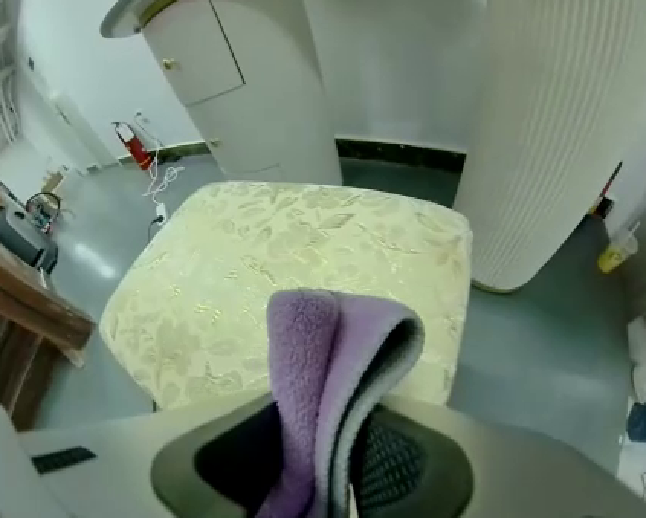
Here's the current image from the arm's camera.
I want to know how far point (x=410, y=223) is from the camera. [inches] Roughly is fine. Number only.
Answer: 7
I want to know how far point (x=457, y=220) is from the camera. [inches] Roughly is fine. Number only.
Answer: 7
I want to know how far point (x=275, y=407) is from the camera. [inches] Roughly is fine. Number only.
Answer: 3
